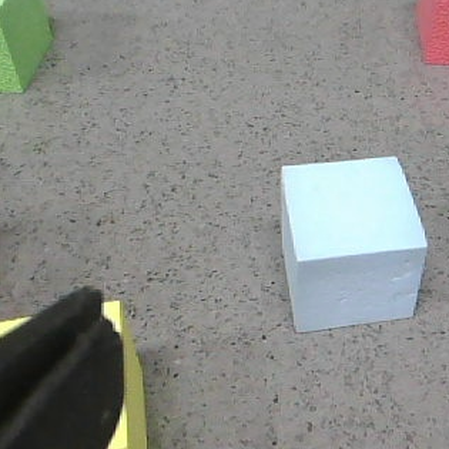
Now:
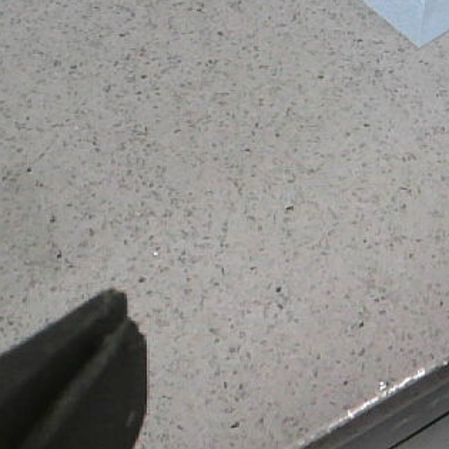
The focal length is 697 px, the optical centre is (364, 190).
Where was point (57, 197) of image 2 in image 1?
[284, 376]
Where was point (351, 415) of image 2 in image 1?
out of view
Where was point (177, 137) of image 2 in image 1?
[409, 346]
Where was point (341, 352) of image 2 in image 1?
out of view
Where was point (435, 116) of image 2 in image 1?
out of view
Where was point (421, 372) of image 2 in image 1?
out of view
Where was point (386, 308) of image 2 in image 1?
out of view
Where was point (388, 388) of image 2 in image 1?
out of view
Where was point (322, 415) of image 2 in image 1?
out of view
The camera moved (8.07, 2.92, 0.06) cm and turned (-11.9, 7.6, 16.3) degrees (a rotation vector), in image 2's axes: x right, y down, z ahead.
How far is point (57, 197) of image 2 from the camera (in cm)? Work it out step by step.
Same point in image 1: (284, 376)
Lens distortion: small
With the camera's turn undone = (284, 376) rotated by (11.9, -7.6, -16.3) degrees = (229, 258)
Shift in x = 229 − 57 = 172 px
Pixels from centre = 229 − 364 = -135 px
Depth = (focal length × move right − pixels from centre × move ahead) / shift = (697 × 8.07 − (-135) × 0.06) / 172 = (5624.79 − (-8.1)) / 172 = 5632.89 / 172 = 32.7 cm
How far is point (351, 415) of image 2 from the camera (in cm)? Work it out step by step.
Same point in image 1: out of view, so can't triangulate
Depth by eye ≈ 28.1 cm
